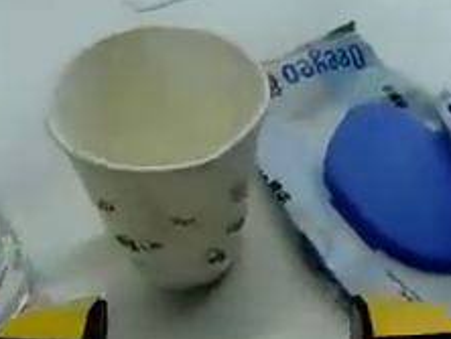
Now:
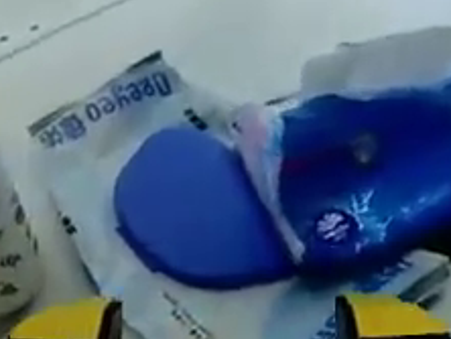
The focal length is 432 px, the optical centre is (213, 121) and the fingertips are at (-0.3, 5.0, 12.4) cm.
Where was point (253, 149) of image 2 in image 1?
out of view
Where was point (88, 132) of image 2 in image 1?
[284, 94]
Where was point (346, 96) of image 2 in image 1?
out of view
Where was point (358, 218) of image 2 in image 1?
out of view
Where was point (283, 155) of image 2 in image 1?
out of view
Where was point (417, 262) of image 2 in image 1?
out of view
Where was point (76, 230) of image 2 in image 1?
[289, 197]
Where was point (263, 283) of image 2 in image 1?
out of view
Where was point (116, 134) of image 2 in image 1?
[316, 101]
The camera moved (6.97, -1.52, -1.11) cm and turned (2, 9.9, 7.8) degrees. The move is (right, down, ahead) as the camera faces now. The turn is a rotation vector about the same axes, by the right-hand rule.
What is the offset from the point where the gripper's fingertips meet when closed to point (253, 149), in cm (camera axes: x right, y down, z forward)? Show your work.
Same point in image 1: out of view, so can't triangulate
Depth ≈ 20.1 cm
Right of the camera = (x - centre x) × depth / focal length = (253 - 213) × 20.1 / 432 = 1.9 cm
Down from the camera = (y - centre y) × depth / focal length = (149 - 121) × 20.1 / 432 = 1.3 cm
Offset = (right, down, depth) - fingertips = (1.9, 1.3, 20.1) - (-0.3, 5.0, 12.4) = (2.2, -3.7, 7.7) cm
Would closing now pinch that exact spot? no
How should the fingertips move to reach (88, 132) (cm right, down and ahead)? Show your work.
Same point in image 1: (284, 94)
Lens distortion: small
Corrected for the turn = (284, 94) rotated by (-2, -9.9, -7.8) degrees = (206, 105)
Shift in x = 206 - 88 = 118 px
Pixels from centre = 206 - 213 = -7 px
Depth = (focal length × move right - pixels from centre × move ahead) / shift = (432 × 6.97 - (-7) × (-1.11)) / 118 = (3011.04 - 7.77) / 118 = 3003.27 / 118 = 25.5 cm
Right of the camera ≈ -7.6 cm
Down from the camera ≈ 0.7 cm
Offset = (right, down, depth) - fingertips = (-7.6, 0.7, 25.5) - (-0.3, 5.0, 12.4) = (-7.3, -4.3, 13.1) cm
Would closing now pinch that exact spot? no
